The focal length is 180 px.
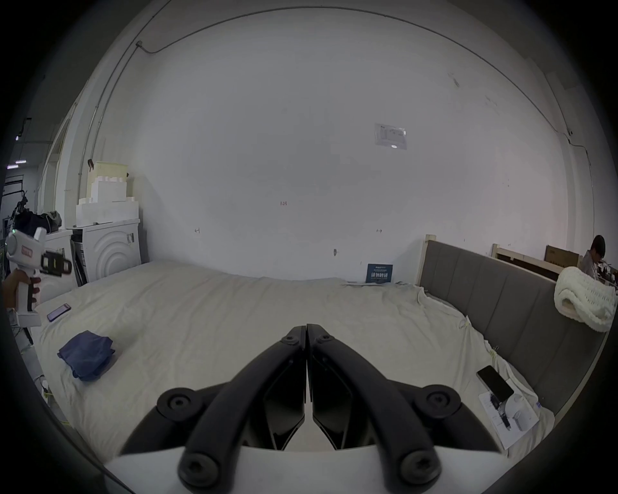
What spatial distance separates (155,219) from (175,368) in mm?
1373

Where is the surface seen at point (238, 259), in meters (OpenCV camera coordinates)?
(-0.480, 0.080, 1.183)

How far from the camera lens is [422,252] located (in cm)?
106.6

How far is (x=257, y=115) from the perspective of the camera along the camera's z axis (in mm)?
999

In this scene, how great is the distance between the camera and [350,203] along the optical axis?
3.557 ft

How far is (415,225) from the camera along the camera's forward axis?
1081 millimetres

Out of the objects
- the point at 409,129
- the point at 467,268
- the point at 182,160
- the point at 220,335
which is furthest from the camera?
the point at 182,160

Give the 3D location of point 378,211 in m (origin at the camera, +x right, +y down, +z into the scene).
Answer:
(0.430, -0.229, 1.082)

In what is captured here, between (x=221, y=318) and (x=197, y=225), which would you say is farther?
(x=197, y=225)

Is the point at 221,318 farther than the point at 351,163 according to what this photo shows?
No

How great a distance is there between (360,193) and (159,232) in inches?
62.51

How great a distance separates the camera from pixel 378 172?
103.8 cm

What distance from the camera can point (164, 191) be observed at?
1.126 m

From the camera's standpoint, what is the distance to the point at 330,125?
39.25 inches

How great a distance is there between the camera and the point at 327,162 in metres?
1.045

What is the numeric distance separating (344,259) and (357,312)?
18.16 inches

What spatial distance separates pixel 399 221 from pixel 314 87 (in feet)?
3.555

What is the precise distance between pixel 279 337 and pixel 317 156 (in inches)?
39.43

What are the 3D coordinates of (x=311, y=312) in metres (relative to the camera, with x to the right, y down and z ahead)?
(0.007, 0.268, 0.727)

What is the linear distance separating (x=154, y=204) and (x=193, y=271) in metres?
0.762

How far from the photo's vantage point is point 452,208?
1035 mm

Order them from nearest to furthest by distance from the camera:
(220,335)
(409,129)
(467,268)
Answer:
(220,335), (467,268), (409,129)

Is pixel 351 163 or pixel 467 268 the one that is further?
pixel 351 163
